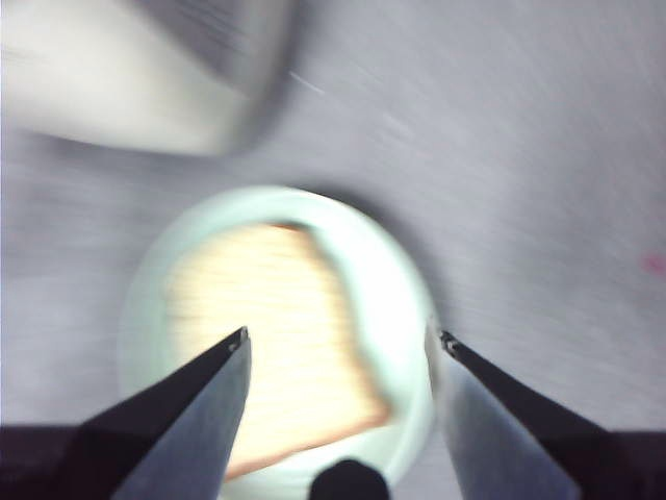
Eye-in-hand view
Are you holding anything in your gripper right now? No, my gripper is open and doesn't appear to be holding anything.
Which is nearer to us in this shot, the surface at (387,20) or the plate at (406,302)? plate at (406,302)
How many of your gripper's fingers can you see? Two fingers
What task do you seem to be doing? I seem to be reaching toward a slice of bread on a plate, perhaps to pick it up.
